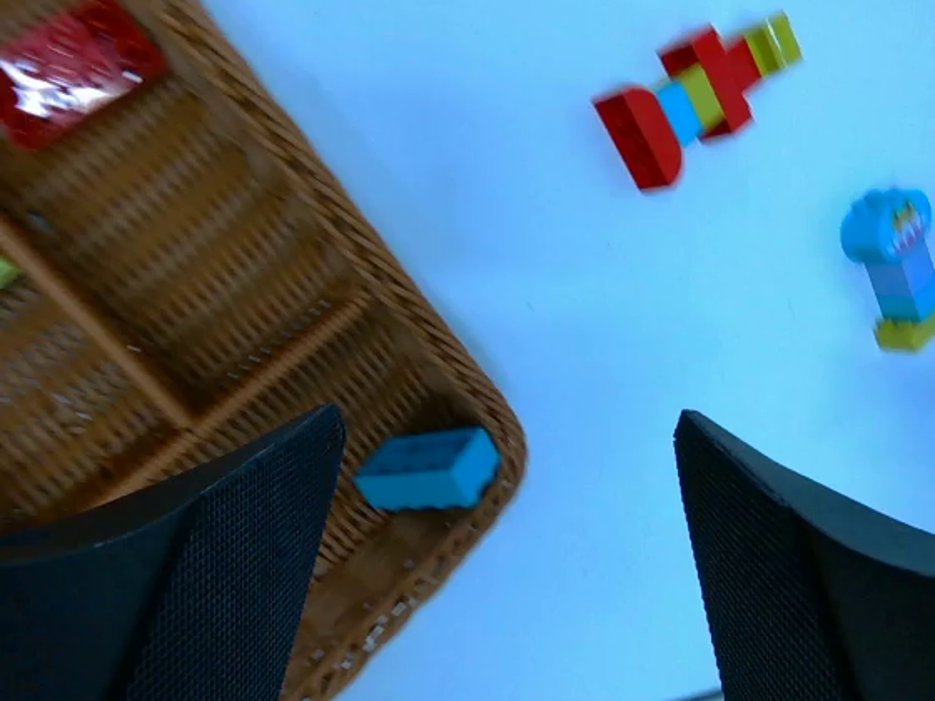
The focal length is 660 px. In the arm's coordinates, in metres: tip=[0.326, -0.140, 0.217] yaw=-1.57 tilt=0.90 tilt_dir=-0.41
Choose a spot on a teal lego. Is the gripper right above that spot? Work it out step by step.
Teal lego: pixel (431, 469)
Spot straight below the gripper: (342, 344)
Gap right in the picture ~ 0.029 m
Gap up in the picture ~ -0.053 m
Picture right, in the arm's axes = (cos(yaw), sin(yaw)) = (cos(-1.57), sin(-1.57)) = (0.001, -1.000)
Picture up, in the arm's axes = (-sin(yaw), cos(yaw)) = (1.000, 0.001)
Move = gap right * picture right + gap up * picture up = 0.029 * (0.001, -1.000) + (-0.053) * (1.000, 0.001) = (-0.053, -0.029) m
Goal = tip + move = (0.326, -0.140) + (-0.053, -0.029) = (0.273, -0.169) m
Length of the move = sqrt((-0.053)**2 + (-0.029)**2) = 0.060 m
Lined up (within 0.02 m)? 0.060 >= 0.02, so no
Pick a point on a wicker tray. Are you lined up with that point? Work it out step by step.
Wicker tray: pixel (206, 294)
Spot straight below the gripper: (342, 344)
Gap right in the picture ~ -0.061 m
Gap up in the picture ~ 0.024 m
Picture right, in the arm's axes = (cos(yaw), sin(yaw)) = (cos(-1.57), sin(-1.57)) = (0.001, -1.000)
Picture up, in the arm's axes = (-sin(yaw), cos(yaw)) = (1.000, 0.001)
Move = gap right * picture right + gap up * picture up = -0.061 * (0.001, -1.000) + 0.024 * (1.000, 0.001) = (0.024, 0.061) m
Goal = tip + move = (0.326, -0.140) + (0.024, 0.061) = (0.350, -0.079) m
Length of the move = sqrt(0.024**2 + 0.061**2) = 0.066 m
Lined up (within 0.02 m)? 0.066 >= 0.02, so no
